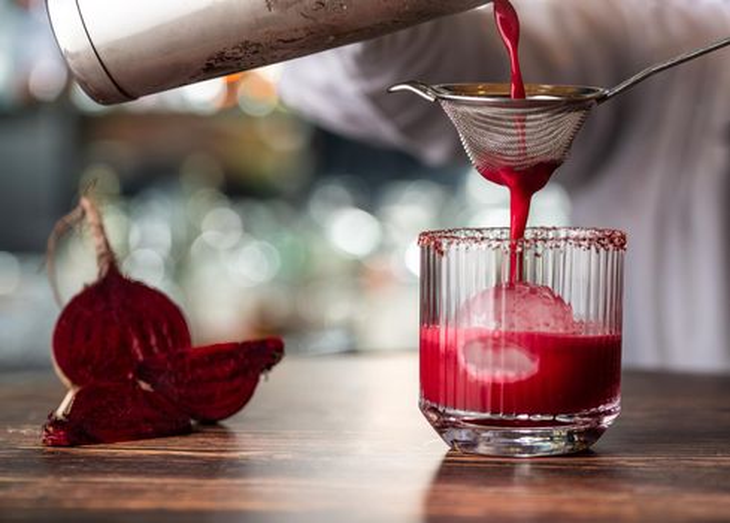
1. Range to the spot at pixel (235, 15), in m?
around 0.788 metres
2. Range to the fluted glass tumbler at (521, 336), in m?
around 0.742 metres
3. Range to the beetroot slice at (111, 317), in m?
around 0.854 metres
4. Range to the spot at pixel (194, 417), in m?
around 0.827 metres
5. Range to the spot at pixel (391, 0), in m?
around 0.772 metres
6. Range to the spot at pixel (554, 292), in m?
around 0.751 metres
